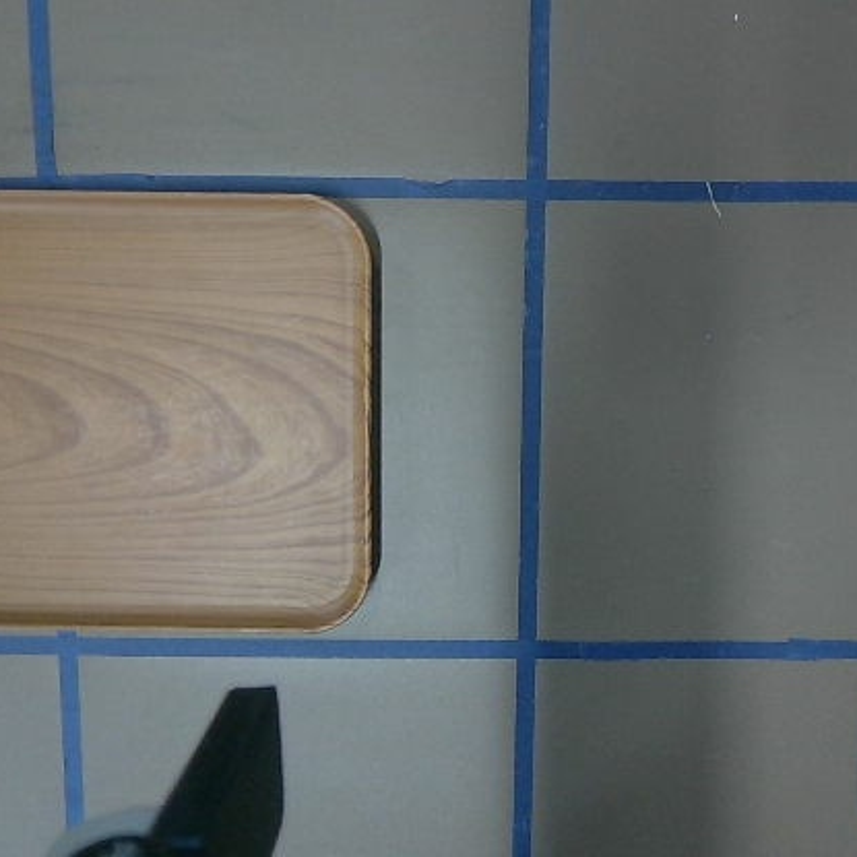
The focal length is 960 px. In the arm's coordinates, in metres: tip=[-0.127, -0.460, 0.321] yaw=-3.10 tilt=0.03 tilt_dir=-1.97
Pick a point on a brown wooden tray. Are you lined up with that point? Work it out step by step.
Brown wooden tray: pixel (98, 397)
Where the gripper would land: (510, 423)
Gap right in the image ≈ -0.209 m
Gap up in the image ≈ 0.018 m
Image right, in the arm's axes = (cos(yaw), sin(yaw)) = (cos(-3.10), sin(-3.10)) = (-0.999, -0.042)
Image up, in the arm's axes = (-sin(yaw), cos(yaw)) = (0.042, -0.999)
Move = gap right · image right + gap up · image up = -0.209 · (-0.999, -0.042) + 0.018 · (0.042, -0.999) = (0.210, -0.009) m
New position = tip + move = (-0.127, -0.460) + (0.210, -0.009) = (0.083, -0.469) m
Distance to move = √(0.210² + (-0.009)²) = 0.210 m
Lined up (within 0.02 m)? 0.210 ≥ 0.02, so no
